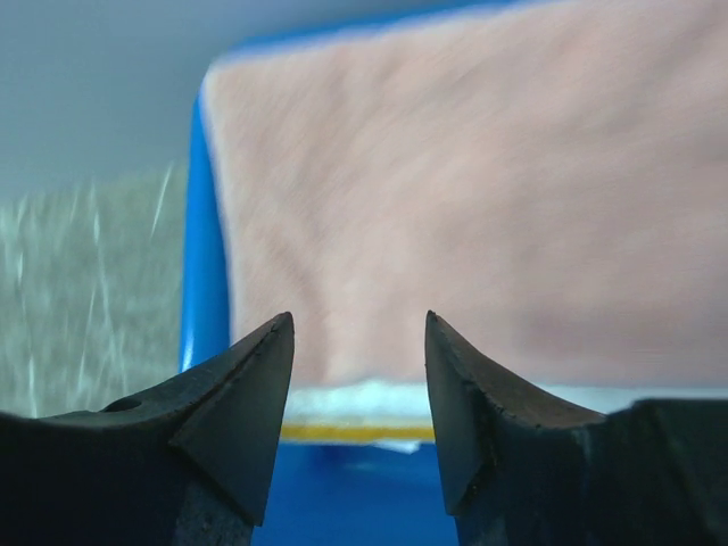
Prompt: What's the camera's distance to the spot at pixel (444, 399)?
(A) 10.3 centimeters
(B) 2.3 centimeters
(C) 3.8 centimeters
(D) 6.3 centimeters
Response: A

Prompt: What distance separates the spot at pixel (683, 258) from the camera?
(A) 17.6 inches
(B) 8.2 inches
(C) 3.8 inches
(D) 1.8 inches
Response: B

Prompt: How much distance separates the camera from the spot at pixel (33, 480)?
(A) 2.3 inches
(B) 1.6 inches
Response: B

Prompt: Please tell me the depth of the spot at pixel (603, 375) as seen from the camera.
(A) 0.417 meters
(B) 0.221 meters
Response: B

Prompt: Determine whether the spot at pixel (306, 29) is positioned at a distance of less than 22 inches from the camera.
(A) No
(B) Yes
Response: B

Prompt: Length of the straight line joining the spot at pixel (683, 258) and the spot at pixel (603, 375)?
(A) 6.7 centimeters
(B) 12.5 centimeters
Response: A

